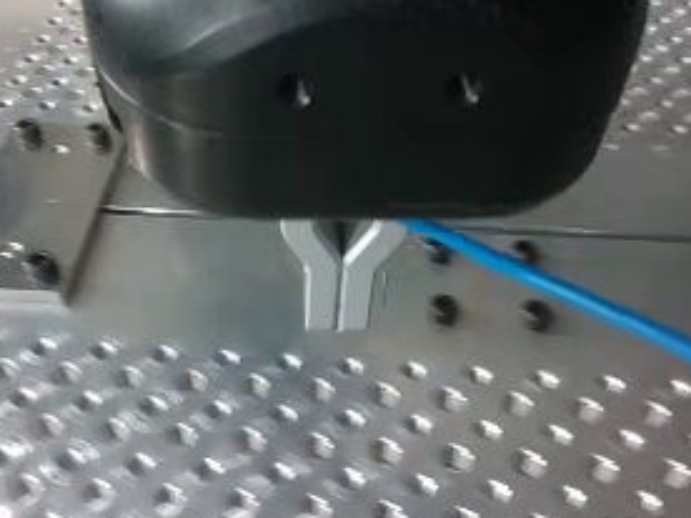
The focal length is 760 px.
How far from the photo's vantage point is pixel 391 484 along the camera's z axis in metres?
0.214

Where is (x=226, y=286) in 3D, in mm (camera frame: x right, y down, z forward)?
(-42, 10, 266)

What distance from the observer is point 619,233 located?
0.970 ft

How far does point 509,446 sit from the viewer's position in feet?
0.740

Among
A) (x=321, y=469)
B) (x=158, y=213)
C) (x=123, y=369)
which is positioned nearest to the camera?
(x=321, y=469)

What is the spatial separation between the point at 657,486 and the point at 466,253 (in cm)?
9.9

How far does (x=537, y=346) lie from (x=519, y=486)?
0.174 feet

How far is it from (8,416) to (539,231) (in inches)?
7.78

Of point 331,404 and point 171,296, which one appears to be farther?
point 171,296

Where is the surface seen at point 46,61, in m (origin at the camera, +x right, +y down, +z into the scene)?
(-0.148, -0.098, 0.369)

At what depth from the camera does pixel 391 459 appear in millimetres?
220

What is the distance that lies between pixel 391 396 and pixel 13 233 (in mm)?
151

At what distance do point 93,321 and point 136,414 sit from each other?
4.2cm

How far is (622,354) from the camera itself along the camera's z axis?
253mm

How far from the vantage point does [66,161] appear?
30.6 cm

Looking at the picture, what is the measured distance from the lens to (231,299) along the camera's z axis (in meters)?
0.262

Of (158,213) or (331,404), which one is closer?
(331,404)

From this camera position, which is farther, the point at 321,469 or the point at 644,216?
the point at 644,216

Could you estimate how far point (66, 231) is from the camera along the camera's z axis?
0.277m

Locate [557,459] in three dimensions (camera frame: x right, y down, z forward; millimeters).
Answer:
(60, 58, 224)

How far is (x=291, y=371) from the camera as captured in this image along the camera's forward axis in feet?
0.789

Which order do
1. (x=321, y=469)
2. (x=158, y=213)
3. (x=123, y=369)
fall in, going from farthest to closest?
(x=158, y=213), (x=123, y=369), (x=321, y=469)

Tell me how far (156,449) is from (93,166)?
5.39 inches
